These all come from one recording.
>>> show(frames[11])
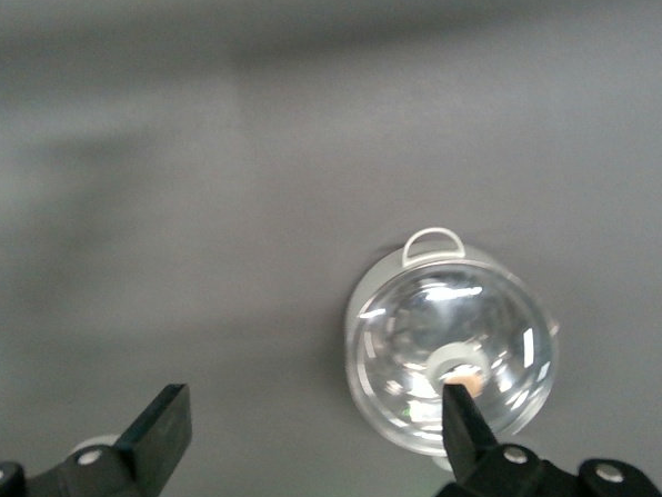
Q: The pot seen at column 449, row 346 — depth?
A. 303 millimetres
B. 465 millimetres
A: B
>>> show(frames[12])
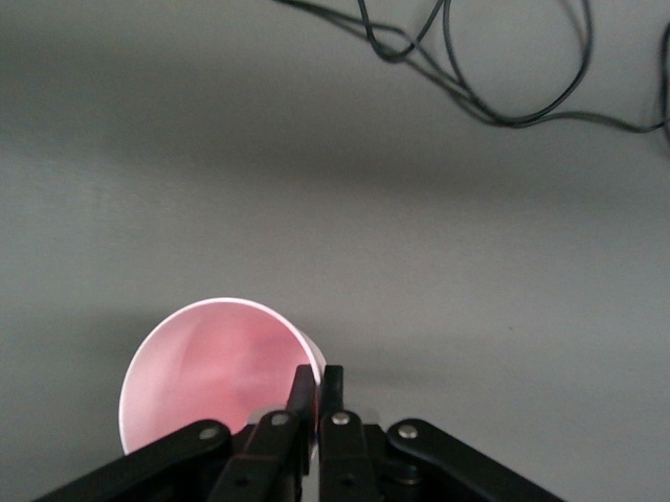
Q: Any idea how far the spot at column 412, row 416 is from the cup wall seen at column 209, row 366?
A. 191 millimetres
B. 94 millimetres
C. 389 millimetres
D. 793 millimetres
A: A
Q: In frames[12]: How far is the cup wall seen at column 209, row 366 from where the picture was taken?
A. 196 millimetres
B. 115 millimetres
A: A
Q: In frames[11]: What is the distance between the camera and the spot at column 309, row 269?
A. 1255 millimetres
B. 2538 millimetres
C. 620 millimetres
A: C
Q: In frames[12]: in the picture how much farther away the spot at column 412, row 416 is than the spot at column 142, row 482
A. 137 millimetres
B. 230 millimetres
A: B
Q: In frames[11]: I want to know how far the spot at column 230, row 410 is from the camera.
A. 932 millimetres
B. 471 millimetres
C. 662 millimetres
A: C
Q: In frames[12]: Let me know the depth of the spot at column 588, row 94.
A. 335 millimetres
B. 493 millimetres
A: A
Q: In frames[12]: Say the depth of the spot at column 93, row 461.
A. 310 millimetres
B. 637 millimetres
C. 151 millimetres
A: A
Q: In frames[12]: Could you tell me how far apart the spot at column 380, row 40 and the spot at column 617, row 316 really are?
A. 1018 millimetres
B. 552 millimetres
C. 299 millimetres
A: C
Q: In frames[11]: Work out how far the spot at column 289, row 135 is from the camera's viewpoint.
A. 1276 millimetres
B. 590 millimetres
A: B
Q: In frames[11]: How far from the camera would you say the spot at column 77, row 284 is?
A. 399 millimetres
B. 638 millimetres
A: B
